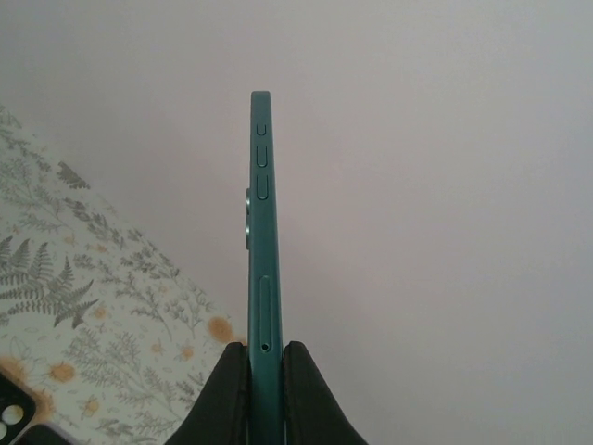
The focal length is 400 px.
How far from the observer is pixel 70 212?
0.509m

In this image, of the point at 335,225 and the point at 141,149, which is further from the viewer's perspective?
the point at 141,149

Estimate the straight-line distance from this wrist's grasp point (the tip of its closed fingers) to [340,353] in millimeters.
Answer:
466

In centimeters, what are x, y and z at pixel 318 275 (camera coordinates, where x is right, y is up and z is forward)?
(2.6, -6.6, 49.9)

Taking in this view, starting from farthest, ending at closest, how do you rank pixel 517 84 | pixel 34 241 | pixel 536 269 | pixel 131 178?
1. pixel 131 178
2. pixel 34 241
3. pixel 536 269
4. pixel 517 84

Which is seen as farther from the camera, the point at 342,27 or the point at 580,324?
the point at 580,324

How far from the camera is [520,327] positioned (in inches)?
17.51

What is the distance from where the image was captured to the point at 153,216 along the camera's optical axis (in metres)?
0.547

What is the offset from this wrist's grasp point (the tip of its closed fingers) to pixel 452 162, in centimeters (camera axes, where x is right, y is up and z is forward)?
(15.7, 9.3, 30.6)

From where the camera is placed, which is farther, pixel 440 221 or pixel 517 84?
pixel 440 221

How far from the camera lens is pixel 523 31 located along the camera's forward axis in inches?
13.63

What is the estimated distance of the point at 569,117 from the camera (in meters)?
0.359

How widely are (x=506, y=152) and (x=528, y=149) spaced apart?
0.018 metres

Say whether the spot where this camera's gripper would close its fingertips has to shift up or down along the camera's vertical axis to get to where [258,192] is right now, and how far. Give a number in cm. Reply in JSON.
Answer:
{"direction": "up", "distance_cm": 4.4}

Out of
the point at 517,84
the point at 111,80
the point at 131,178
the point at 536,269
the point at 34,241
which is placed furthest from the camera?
the point at 131,178

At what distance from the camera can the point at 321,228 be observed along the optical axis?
1.549 ft

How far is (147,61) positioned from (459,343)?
1.614 feet

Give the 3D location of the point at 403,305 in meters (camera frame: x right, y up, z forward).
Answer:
(0.124, -0.097, 0.477)

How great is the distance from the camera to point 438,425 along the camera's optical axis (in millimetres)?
530

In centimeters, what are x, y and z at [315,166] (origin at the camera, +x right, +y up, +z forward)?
(2.0, 6.2, 44.5)

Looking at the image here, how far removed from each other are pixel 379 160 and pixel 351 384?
31.2 cm

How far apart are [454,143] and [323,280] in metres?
0.216

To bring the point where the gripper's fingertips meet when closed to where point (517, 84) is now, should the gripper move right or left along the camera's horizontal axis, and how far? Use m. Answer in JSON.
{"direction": "right", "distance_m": 0.197}

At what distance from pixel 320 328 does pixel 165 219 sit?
0.258 m

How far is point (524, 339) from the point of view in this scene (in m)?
0.448

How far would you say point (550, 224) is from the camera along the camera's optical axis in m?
0.396

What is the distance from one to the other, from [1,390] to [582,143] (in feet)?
1.819
